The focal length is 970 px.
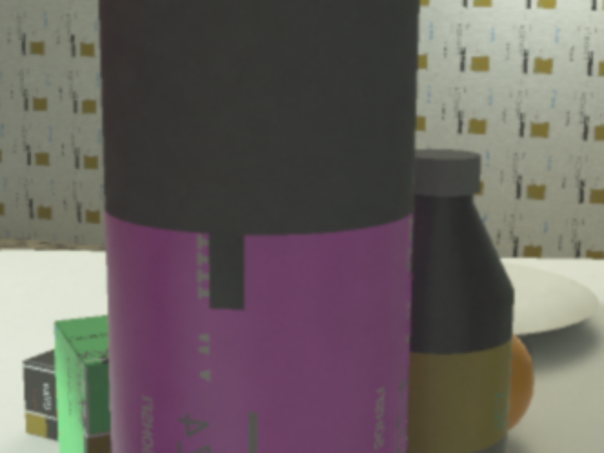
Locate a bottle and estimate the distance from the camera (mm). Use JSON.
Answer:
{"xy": [455, 390], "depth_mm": 332}

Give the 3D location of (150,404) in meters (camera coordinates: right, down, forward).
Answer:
(-0.040, 0.047, 0.259)

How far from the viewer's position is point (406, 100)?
0.843ft

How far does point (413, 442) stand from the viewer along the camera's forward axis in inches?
13.26

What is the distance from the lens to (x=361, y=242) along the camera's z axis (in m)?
0.249

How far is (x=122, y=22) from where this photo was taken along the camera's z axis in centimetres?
24.5

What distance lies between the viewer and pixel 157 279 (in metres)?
0.250

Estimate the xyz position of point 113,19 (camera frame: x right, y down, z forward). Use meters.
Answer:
(-0.047, -0.052, 0.248)

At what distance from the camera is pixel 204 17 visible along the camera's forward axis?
0.231 metres

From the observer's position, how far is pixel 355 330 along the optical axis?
253 mm

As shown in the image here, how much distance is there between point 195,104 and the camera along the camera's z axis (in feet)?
0.774
